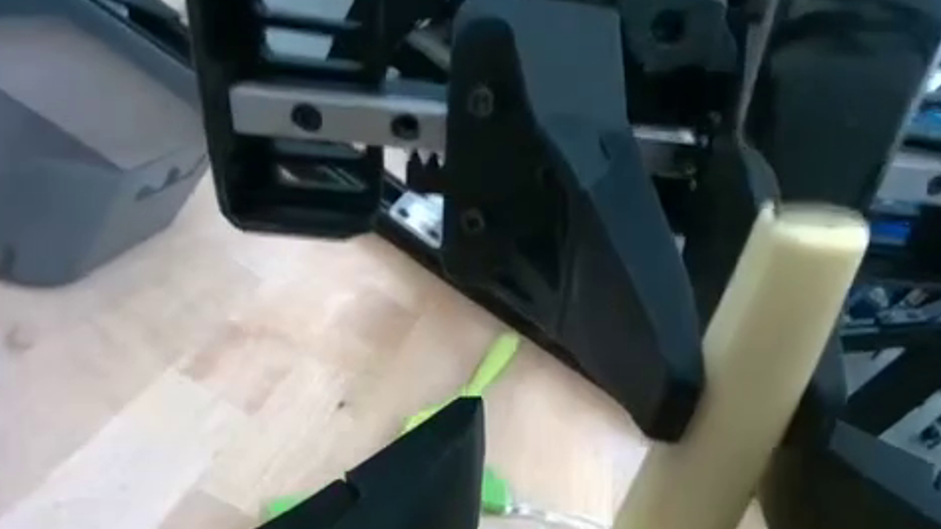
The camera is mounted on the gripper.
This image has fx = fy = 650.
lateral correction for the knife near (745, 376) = right
